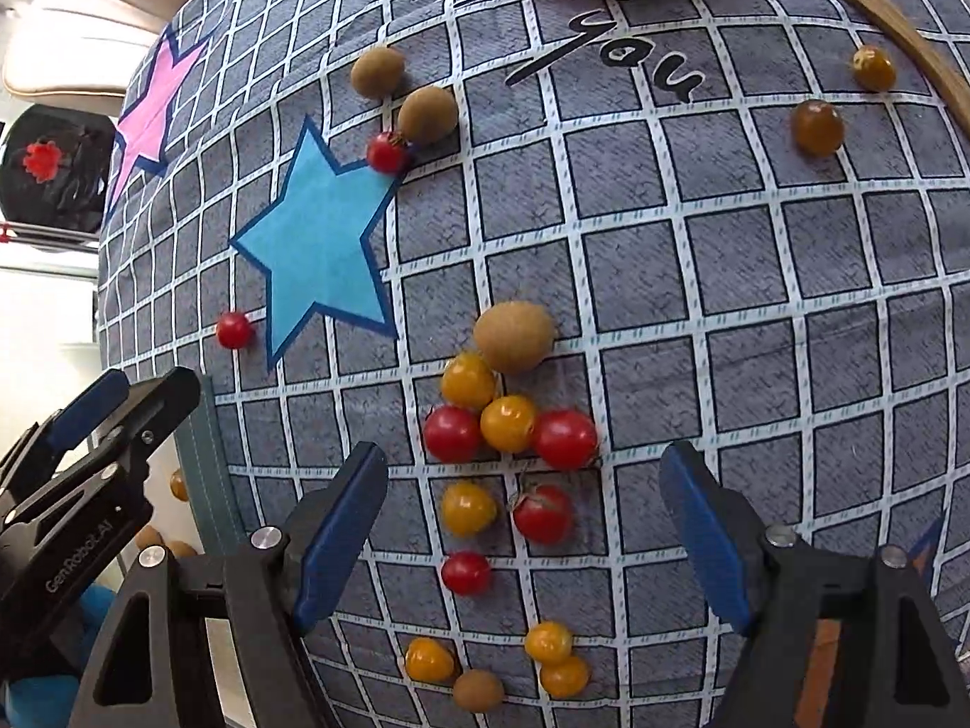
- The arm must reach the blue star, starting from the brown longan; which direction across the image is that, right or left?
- left
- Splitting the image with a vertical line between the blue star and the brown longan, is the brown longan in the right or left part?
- right
